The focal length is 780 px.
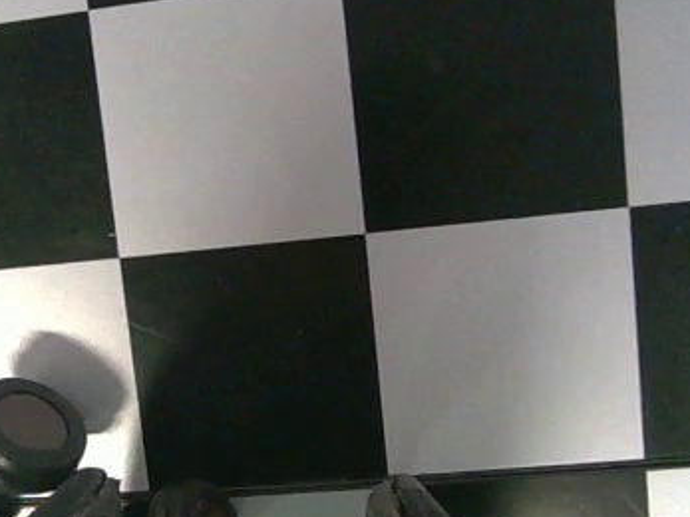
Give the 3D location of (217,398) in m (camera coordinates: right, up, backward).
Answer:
(-0.017, -0.018, -0.100)

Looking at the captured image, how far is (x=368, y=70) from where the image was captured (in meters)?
0.095

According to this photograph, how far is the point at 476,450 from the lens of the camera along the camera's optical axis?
0.102 meters

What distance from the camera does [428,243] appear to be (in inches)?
3.87

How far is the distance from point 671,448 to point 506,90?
0.049 metres

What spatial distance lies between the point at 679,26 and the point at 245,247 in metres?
0.057

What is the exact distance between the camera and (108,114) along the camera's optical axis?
0.313ft

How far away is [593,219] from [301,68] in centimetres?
4.0

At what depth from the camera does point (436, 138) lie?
0.097m

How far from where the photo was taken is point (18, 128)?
0.095 metres

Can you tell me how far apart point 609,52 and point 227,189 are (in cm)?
4.8

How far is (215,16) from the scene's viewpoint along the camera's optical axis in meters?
0.094

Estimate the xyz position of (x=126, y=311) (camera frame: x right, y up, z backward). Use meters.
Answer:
(-0.028, -0.007, -0.099)

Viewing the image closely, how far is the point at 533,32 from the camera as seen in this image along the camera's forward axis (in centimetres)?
9.5

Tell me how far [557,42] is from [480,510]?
59 millimetres

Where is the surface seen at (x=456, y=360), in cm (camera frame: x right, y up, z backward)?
(1.4, -1.3, -10.0)

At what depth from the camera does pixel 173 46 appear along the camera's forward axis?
94 millimetres
